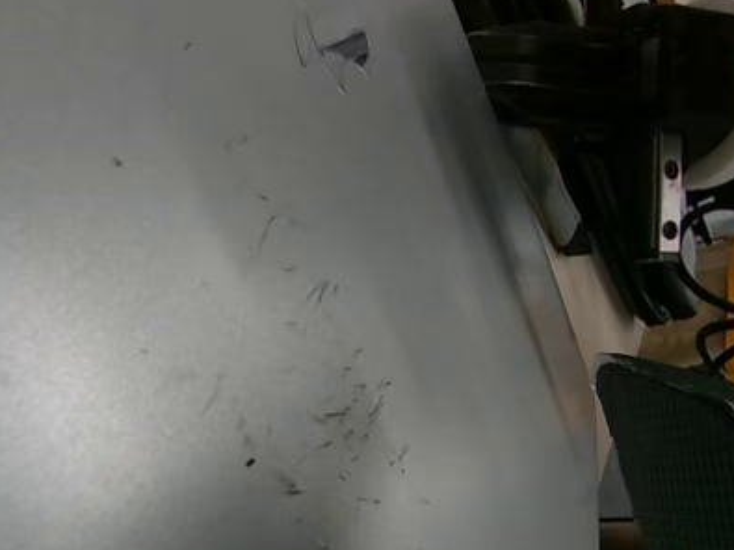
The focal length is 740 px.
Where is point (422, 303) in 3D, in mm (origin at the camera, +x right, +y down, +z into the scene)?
(12, 6, 165)

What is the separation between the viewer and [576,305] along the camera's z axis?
0.303m

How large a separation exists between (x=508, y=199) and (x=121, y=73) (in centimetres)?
17.1

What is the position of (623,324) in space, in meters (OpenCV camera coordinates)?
(0.124, 0.024, 0.375)

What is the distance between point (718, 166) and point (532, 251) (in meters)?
0.066

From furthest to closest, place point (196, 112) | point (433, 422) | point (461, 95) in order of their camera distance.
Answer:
point (461, 95) > point (433, 422) > point (196, 112)

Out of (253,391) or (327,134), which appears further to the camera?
(327,134)

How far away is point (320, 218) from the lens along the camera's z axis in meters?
0.133

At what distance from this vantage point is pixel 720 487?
3.01 inches

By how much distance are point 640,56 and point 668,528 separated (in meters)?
0.198

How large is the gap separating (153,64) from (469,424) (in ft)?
0.342

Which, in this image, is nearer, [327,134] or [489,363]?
[327,134]

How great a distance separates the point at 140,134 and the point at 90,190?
0.55 inches

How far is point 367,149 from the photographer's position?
0.159 m

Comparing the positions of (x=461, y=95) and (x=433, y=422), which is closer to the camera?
(x=433, y=422)

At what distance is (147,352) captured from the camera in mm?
90

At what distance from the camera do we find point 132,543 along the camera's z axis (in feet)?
0.269

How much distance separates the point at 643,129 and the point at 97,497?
22.4 centimetres

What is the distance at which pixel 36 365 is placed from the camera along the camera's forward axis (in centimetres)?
7.6

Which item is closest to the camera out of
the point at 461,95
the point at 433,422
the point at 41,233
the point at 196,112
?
the point at 41,233

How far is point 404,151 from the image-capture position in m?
0.178

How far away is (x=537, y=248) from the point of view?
0.882 feet

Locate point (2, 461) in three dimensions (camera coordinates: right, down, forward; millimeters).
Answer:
(-37, 19, 71)
